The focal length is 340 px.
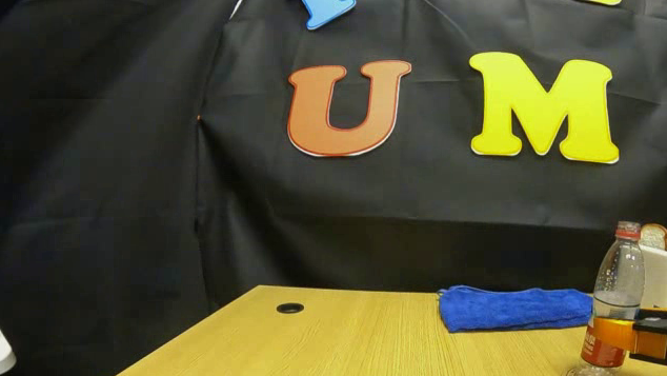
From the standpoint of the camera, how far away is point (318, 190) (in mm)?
765

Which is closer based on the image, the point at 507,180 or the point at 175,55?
the point at 507,180

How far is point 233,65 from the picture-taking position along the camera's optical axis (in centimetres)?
90.5

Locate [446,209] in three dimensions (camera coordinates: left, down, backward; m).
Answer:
(-0.232, 0.045, -0.667)

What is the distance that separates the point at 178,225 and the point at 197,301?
0.753 feet

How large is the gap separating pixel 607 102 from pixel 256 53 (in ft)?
2.99

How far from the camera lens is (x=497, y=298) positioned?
52.5 cm

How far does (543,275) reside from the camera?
0.59 meters

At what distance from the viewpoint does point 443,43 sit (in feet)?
2.42

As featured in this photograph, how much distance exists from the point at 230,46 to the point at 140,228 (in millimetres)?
626

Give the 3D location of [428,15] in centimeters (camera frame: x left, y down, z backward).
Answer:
(-20.7, -54.2, -77.2)

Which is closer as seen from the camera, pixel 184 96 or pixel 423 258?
pixel 423 258

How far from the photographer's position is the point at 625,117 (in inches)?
21.19

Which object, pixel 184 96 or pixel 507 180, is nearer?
pixel 507 180

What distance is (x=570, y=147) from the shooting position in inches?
23.14

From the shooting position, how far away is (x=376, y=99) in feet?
2.52

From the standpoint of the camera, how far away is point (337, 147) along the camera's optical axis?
2.537 ft

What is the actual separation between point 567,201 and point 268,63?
846 millimetres

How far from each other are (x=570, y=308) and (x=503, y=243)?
215mm

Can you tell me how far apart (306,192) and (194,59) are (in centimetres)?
58.5

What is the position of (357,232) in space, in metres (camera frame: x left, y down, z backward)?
(-0.051, 0.109, -0.726)
